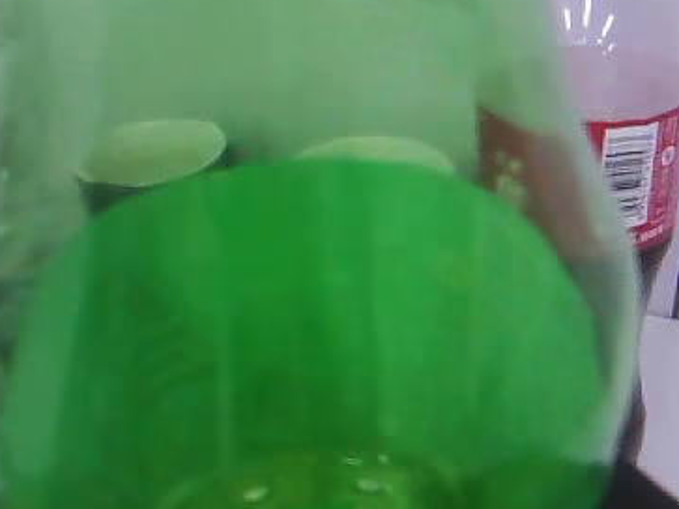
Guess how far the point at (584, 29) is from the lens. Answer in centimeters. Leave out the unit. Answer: 25.6
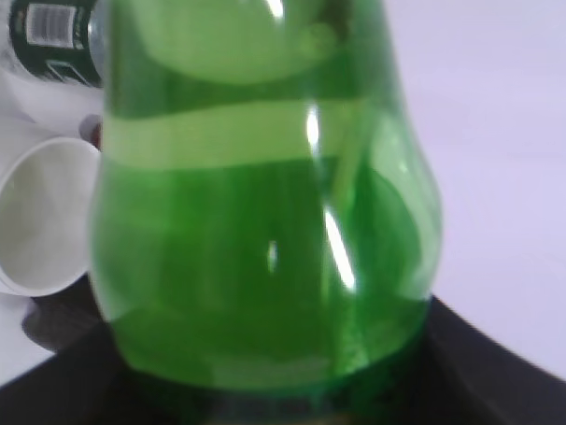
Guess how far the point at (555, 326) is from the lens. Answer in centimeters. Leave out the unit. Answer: 36.6
